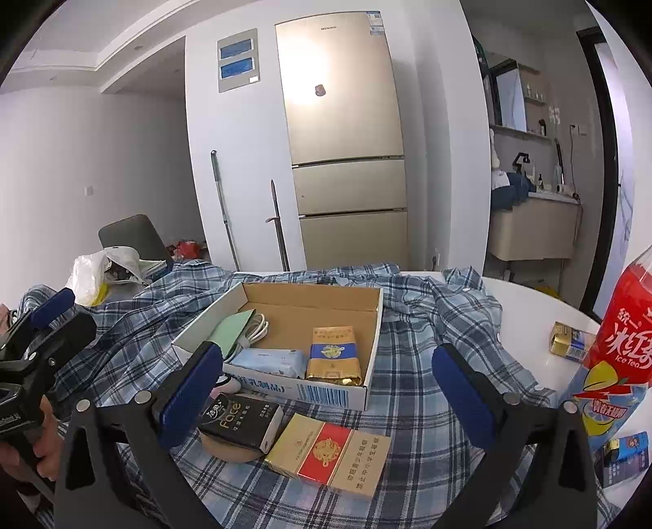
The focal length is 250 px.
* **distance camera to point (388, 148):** 1007 mm
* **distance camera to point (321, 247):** 1251 mm
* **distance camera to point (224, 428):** 163 mm
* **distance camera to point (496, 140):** 1269 mm
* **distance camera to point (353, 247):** 1228 mm
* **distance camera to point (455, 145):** 1011 mm
